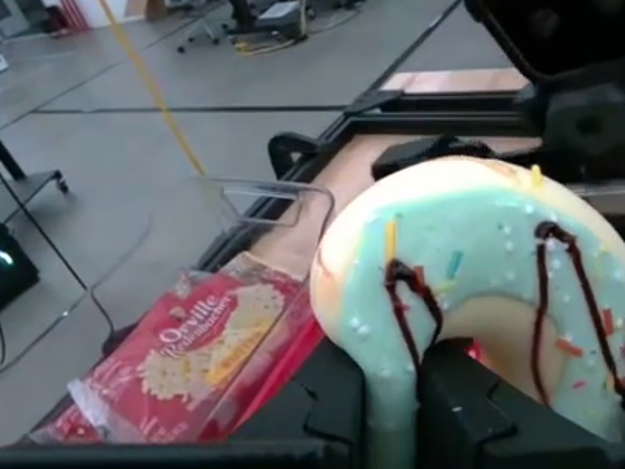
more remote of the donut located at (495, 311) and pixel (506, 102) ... Pixel (506, 102).
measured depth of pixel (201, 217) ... 232.7 cm.
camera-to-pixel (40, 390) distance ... 171.1 cm.
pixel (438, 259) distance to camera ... 8.5 cm.
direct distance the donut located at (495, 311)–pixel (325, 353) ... 3.1 cm.
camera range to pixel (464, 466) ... 6.1 cm.
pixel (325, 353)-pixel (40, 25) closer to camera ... Pixel (325, 353).
